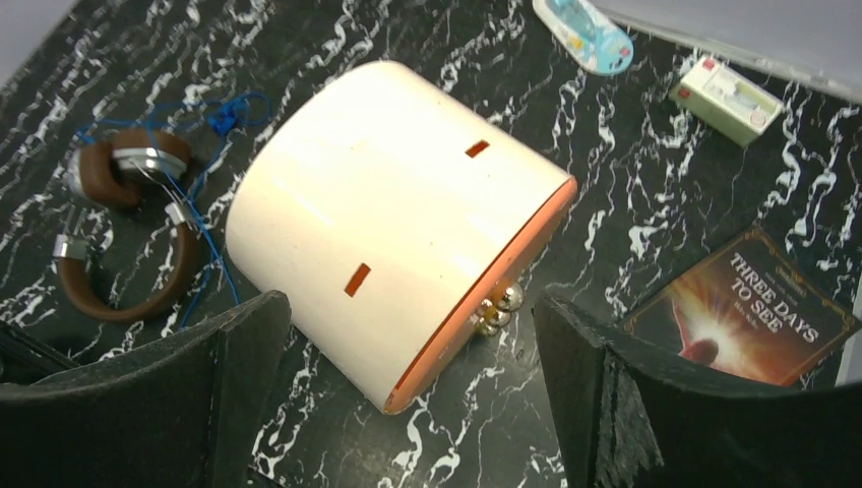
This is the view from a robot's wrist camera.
Sweeping your eyes left to right across the picture, which one do you see second, the brown padded leather headband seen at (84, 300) or the large cream cylinder seen at (399, 207)?
[A] the large cream cylinder
[B] the brown padded leather headband
-> [A] the large cream cylinder
In pixel coordinates, is x of the large cream cylinder seen at (399, 207) minus x of the brown padded leather headband positive or negative?
[A] positive
[B] negative
-> [A] positive
After a pan to centre the headphones that stops halfway, on which side of centre does the headphones remain, right or left?
[A] right
[B] left
-> [B] left
Which half of the picture would contain the headphones, left or right, after a flip that keeps the top and bottom edges where they are?
[A] left
[B] right
-> [B] right
Assuming the large cream cylinder seen at (399, 207) and the brown padded leather headband were identical in real size, which would cover fewer pixels, the large cream cylinder seen at (399, 207) or the brown padded leather headband?
[A] the large cream cylinder
[B] the brown padded leather headband
-> [B] the brown padded leather headband
Suppose a laser rangefinder on the camera measures both. Which reflection returns later, the headphones or the large cream cylinder seen at (399, 207)?
[A] the headphones
[B] the large cream cylinder
-> [A] the headphones
